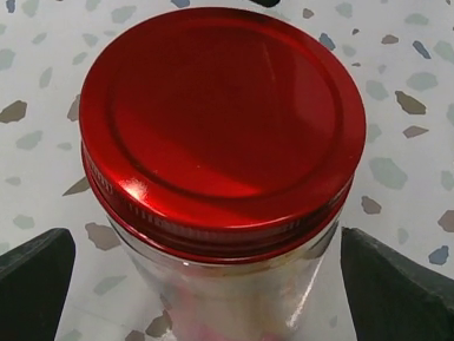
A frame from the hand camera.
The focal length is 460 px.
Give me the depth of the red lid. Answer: Approx. 10.1 cm
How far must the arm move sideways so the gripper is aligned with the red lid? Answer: Right 0.6 cm
